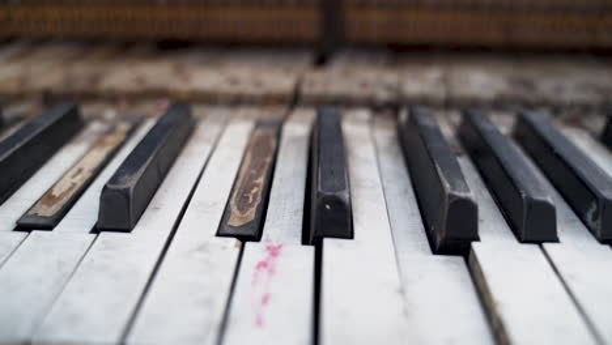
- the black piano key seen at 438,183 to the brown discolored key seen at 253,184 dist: 7 cm
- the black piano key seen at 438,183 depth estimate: 26 cm
